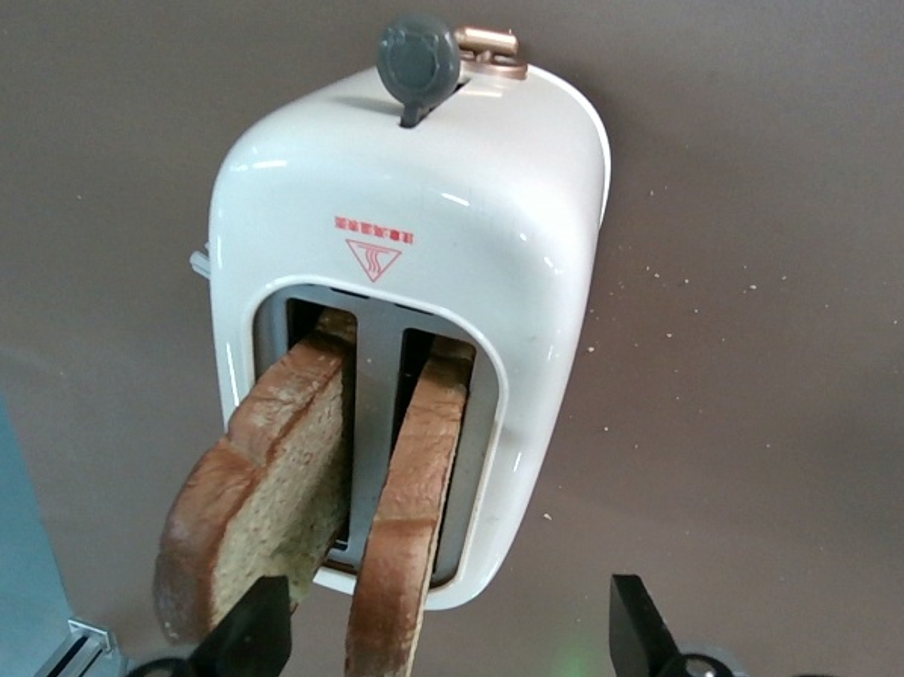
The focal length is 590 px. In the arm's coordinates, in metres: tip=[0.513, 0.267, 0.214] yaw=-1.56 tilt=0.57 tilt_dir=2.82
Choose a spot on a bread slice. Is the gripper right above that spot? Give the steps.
Bread slice: pixel (401, 544)
Going straight down, the gripper lands at: (491, 449)
Offset right in the picture: about -0.016 m
Offset up in the picture: about 0.008 m (measured parallel to the ground, though from here the point appears below the landing spot)
Picture right, in the arm's axes = (cos(yaw), sin(yaw)) = (cos(-1.56), sin(-1.56)) = (0.011, -1.000)
Picture up, in the arm's axes = (-sin(yaw), cos(yaw)) = (1.000, 0.011)
Move = offset right * picture right + offset up * picture up = -0.016 * (0.011, -1.000) + 0.008 * (1.000, 0.011) = (0.008, 0.016) m
New position = tip + move = (0.513, 0.267) + (0.008, 0.016) = (0.521, 0.283) m
Length of the move = sqrt(0.008^2 + 0.016^2) = 0.018 m
Lined up (within 0.02 m)? 0.018 < 0.02, so yes
